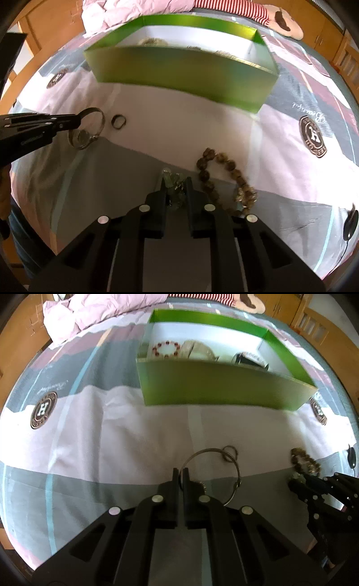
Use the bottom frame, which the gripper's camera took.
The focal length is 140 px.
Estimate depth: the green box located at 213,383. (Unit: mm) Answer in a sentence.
The green box located at 213,383 appears at a camera distance of 140 mm.
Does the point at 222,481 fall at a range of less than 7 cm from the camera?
No
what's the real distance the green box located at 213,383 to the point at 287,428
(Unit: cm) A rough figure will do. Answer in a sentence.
The Euclidean distance from the green box located at 213,383 to the point at 287,428 measures 15 cm.
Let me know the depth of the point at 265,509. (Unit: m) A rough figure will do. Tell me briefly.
The point at 265,509 is at a depth of 0.13 m.
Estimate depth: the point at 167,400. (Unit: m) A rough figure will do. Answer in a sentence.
From where the picture was taken, the point at 167,400 is about 0.16 m away.
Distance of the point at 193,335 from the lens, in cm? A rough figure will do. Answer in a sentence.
The point at 193,335 appears at a camera distance of 24 cm.
